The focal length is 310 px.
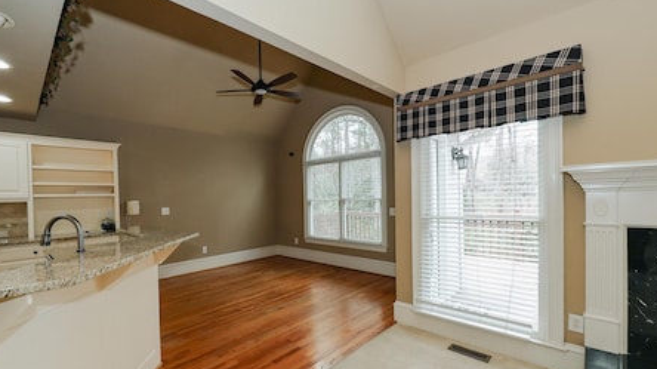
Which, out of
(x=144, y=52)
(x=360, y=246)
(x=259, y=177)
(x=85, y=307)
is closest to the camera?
(x=85, y=307)

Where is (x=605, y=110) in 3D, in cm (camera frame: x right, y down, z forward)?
(184, -47, 227)

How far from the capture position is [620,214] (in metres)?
2.13

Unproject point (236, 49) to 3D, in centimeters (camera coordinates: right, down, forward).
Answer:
(-132, -185, 453)

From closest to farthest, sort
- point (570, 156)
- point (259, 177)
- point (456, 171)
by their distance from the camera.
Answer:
point (570, 156) < point (456, 171) < point (259, 177)

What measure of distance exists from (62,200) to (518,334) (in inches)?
214

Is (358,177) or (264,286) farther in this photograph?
(358,177)

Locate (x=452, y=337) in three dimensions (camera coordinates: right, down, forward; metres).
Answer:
(1.10, 1.38, 2.78)

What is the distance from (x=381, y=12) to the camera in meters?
2.90

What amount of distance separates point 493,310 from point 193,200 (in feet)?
16.2

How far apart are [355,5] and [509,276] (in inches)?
97.3

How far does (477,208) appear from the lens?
2739mm

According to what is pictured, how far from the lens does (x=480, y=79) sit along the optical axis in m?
2.67

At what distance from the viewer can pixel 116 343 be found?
1745 mm

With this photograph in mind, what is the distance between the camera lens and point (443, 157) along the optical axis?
2.96m

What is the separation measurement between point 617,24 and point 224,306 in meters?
4.30

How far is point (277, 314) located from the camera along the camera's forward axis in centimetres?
341

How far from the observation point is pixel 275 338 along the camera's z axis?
282 centimetres

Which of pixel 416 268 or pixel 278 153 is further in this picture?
pixel 278 153

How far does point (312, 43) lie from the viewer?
2.17 m

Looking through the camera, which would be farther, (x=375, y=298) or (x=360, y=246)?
(x=360, y=246)

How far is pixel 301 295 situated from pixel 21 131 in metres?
4.26

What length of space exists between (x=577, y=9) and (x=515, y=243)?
1694 mm
